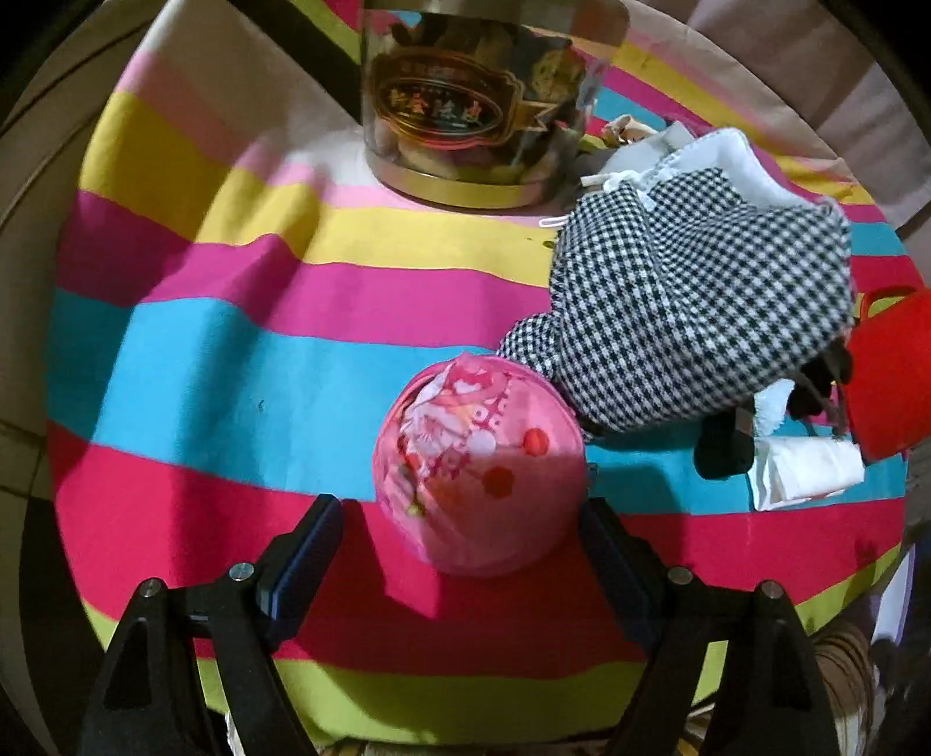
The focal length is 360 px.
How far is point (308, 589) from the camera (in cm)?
8.2
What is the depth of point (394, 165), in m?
0.163
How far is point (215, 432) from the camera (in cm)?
11.4
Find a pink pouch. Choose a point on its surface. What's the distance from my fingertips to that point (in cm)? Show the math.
Where the fingertips would meet: at (460, 490), depth: about 13.1 cm
Pink pouch: at (480, 466), depth: about 10.1 cm
Forward = object depth - fingertip depth = 10.1 - 13.1 = -3.0 cm
Right of the fingertips: about 0.6 cm
Down from the fingertips: about -1.5 cm
Straight-line distance = sqrt(forward^2 + right^2 + down^2) = sqrt((-3.0)^2 + 0.6^2 + (-1.5)^2) = 3.4 cm
